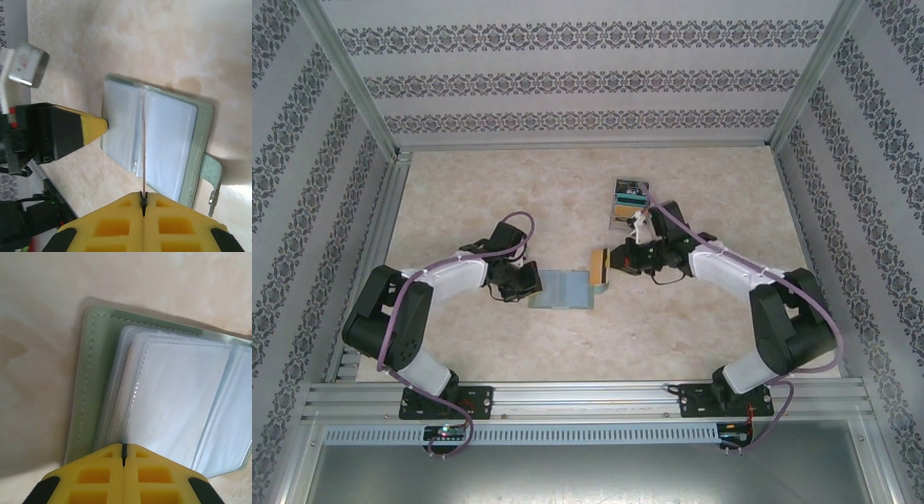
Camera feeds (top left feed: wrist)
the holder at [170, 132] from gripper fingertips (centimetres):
10.8
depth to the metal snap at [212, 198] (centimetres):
17.6
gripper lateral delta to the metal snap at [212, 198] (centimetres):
right 5.7
